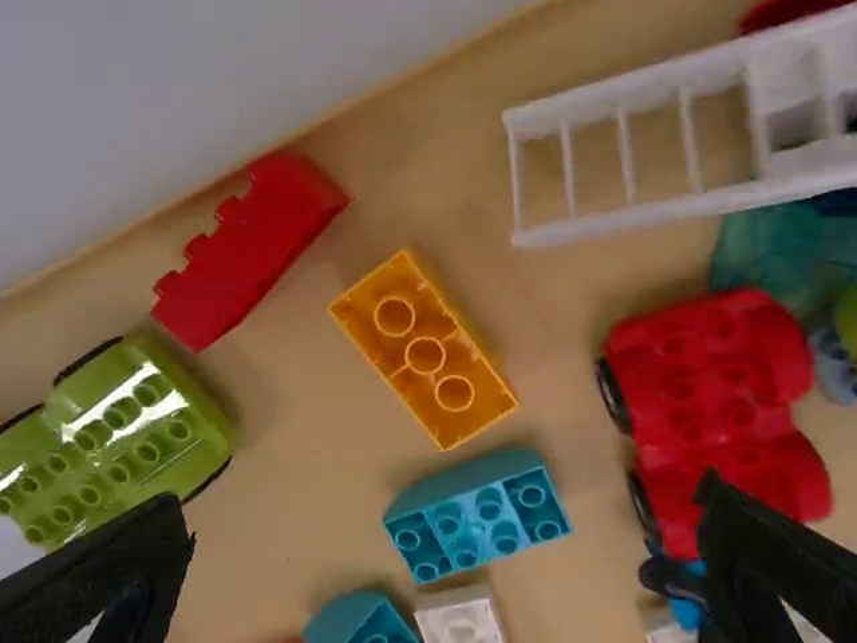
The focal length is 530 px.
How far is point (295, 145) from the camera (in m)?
0.177
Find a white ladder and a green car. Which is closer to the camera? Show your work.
White ladder: at (804, 177), depth ≈ 12.6 cm
Green car: at (113, 442), depth ≈ 18.6 cm
Compare the depths: 12.6 < 18.6
Answer: white ladder
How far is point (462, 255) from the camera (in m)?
0.184
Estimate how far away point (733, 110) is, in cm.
16.4
